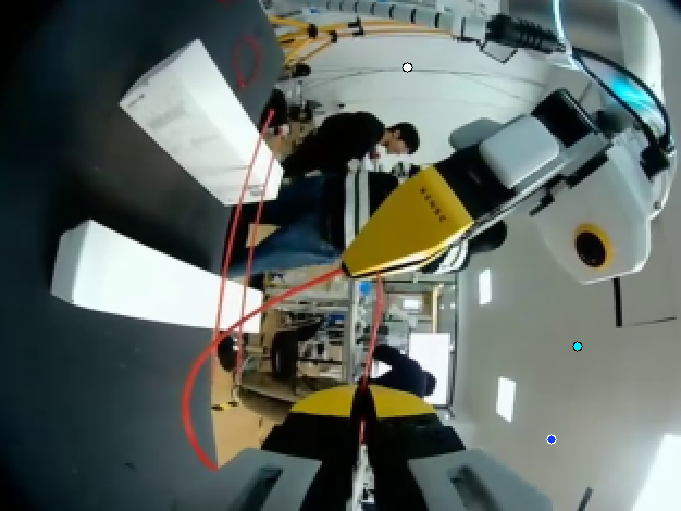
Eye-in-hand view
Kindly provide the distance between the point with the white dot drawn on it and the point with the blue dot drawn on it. Approx. 3.78 metres.
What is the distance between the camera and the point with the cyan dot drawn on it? Approx. 1.41 metres.
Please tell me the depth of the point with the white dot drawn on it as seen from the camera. Approx. 1.96 metres.
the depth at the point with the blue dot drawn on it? Approx. 1.34 metres.
